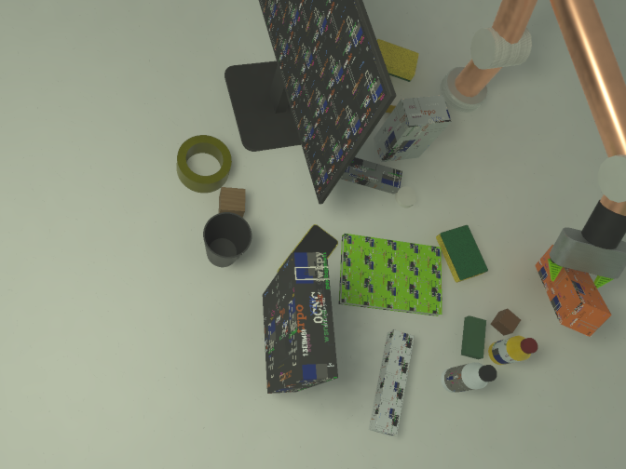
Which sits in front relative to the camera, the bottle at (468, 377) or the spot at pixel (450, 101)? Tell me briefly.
The bottle at (468, 377), by the look of it.
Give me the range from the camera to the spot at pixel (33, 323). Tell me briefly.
Somewhere near 40.7 inches.
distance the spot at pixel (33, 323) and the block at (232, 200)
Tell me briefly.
They're about 17.3 inches apart.
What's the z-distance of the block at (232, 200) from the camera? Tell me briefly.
Around 45.5 inches.
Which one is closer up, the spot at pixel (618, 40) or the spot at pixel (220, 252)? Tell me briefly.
The spot at pixel (220, 252) is the nearer one.
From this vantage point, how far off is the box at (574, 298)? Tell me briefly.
The camera is 44.9 inches from the box at (574, 298).
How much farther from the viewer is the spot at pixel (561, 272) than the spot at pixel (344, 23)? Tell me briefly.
That's about 14.7 inches.
